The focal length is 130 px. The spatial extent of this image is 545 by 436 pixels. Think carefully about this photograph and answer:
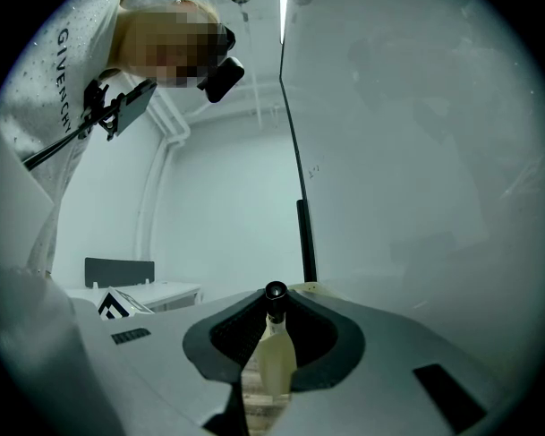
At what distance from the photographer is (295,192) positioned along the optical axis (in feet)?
5.71

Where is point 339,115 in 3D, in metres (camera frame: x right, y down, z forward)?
(0.075, -0.115, 0.121)

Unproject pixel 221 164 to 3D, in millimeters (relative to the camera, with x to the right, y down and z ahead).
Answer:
(-766, -807, 1889)

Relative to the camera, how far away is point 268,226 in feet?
5.41

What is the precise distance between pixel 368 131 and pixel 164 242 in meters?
2.28

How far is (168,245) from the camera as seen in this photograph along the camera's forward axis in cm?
163.0

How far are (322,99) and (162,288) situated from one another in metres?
1.79

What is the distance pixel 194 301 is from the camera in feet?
4.38

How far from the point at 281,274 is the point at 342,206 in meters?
1.54

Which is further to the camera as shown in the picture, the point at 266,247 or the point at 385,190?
the point at 266,247

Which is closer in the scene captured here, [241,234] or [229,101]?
[241,234]

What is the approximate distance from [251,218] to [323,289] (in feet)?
5.01

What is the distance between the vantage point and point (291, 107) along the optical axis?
32.1cm

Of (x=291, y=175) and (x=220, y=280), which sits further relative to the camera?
(x=291, y=175)

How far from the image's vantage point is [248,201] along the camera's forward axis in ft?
5.68

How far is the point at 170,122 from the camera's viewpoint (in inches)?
57.50

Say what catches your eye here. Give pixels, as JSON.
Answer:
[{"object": "whiteboard marker", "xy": [275, 346]}]

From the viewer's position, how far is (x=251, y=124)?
207.2 cm
